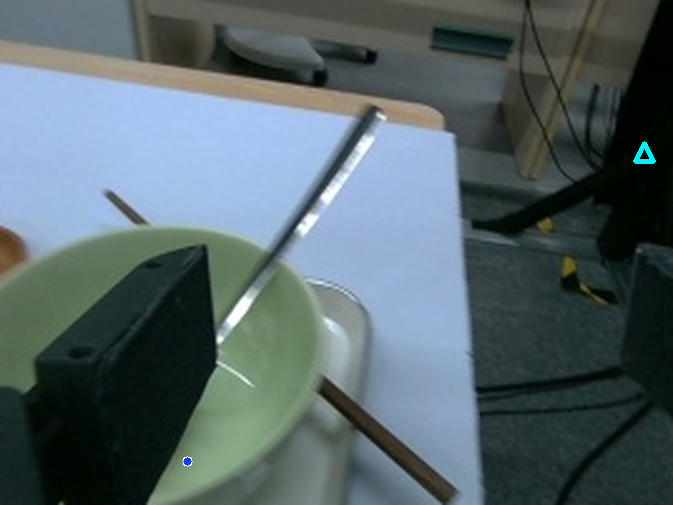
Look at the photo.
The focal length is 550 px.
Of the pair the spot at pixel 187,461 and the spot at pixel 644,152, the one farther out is the spot at pixel 644,152.
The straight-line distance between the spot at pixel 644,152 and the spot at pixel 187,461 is 122.0 centimeters.
